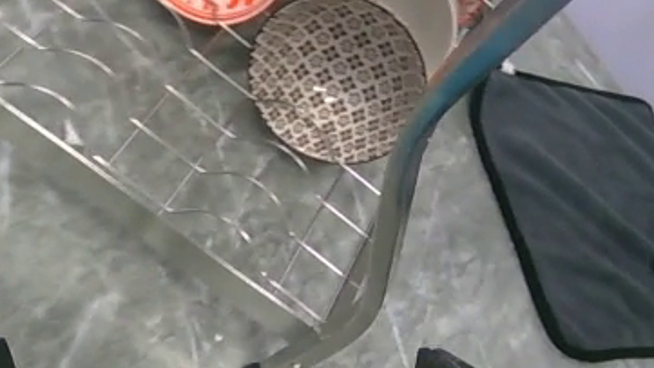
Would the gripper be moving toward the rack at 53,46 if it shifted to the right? Nope.
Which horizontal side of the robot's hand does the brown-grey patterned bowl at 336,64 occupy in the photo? right
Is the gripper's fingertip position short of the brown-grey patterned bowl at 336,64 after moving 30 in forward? Nope.
